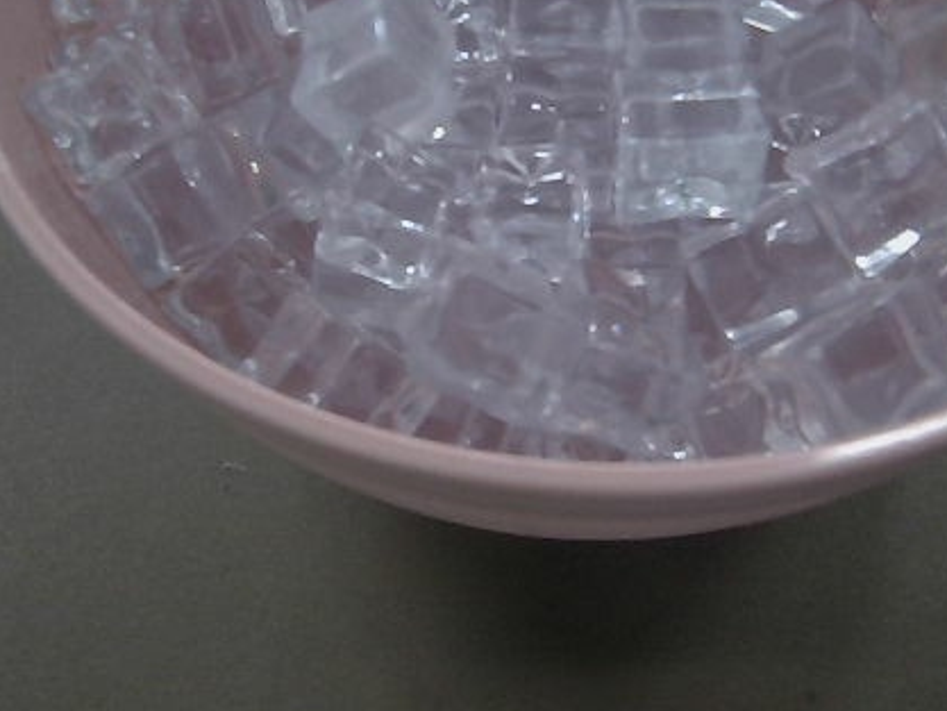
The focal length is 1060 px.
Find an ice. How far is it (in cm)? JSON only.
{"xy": [375, 60], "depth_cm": 17.2}
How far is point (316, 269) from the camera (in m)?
0.177
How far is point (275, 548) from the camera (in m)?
0.213
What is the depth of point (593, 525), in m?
0.134
